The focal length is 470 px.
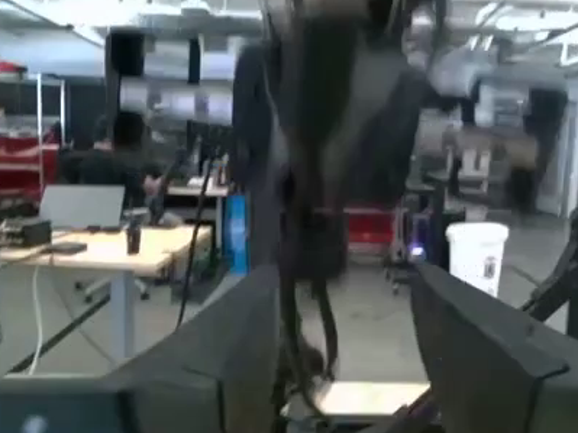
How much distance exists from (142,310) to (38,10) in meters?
2.87

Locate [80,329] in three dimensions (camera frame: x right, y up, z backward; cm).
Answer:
(-122.1, -66.2, -280.4)

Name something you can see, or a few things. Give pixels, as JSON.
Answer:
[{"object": "dark cable strand", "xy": [291, 319]}]

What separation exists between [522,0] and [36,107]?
4.41 metres

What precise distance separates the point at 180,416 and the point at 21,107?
16.671ft

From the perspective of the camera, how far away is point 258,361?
0.08m

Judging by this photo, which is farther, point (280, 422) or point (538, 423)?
point (280, 422)

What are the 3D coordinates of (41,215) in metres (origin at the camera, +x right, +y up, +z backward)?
(-1.123, 0.007, -2.163)

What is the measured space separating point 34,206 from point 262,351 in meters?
2.31

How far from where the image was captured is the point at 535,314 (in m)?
0.50

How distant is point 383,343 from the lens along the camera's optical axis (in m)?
2.83

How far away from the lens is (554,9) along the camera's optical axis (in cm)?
385.9

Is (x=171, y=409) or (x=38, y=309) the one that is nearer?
(x=171, y=409)

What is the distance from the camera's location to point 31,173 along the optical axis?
425.5 centimetres

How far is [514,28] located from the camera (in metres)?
3.98

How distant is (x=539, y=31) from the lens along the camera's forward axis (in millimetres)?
3972

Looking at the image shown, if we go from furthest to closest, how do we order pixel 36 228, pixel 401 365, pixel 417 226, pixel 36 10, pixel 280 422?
1. pixel 36 10
2. pixel 417 226
3. pixel 401 365
4. pixel 36 228
5. pixel 280 422

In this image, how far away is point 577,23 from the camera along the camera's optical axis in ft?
12.82
